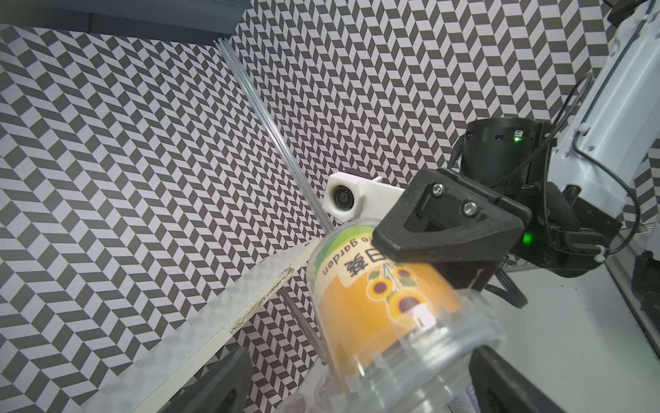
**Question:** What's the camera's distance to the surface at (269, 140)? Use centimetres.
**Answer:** 81.8 centimetres

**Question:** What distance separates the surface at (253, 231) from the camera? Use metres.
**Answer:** 0.693 metres

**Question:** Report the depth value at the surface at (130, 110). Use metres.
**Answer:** 0.529 metres

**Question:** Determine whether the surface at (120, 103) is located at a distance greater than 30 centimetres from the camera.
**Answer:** Yes

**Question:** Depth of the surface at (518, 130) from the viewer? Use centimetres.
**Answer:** 19.5 centimetres

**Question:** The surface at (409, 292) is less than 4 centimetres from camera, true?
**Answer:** No

